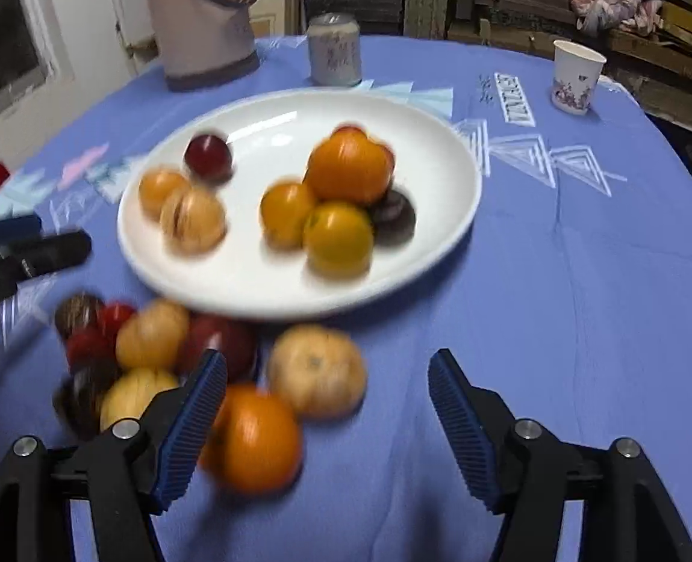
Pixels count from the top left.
The depth at point column 467, row 39 is forty-four inches.
Checking point column 276, row 220 against point column 235, row 222, the one with less depth is point column 276, row 220.
The depth of point column 485, row 250 is nine inches.
The camera sees point column 491, row 70 at a depth of eighteen inches.
